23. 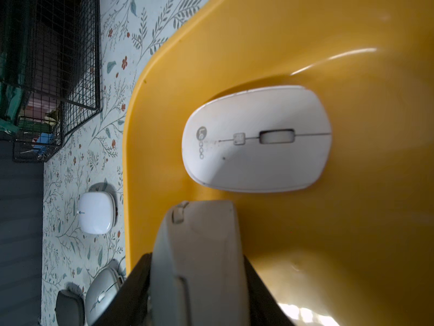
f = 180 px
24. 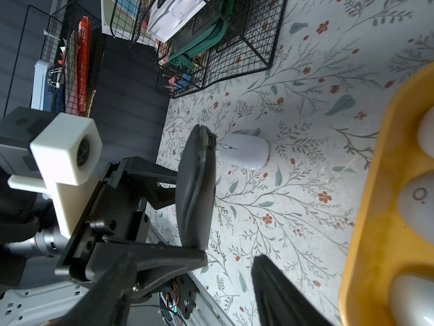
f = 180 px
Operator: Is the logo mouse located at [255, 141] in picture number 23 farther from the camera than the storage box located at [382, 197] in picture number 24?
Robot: no
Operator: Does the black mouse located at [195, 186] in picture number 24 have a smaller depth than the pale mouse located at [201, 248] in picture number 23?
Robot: no
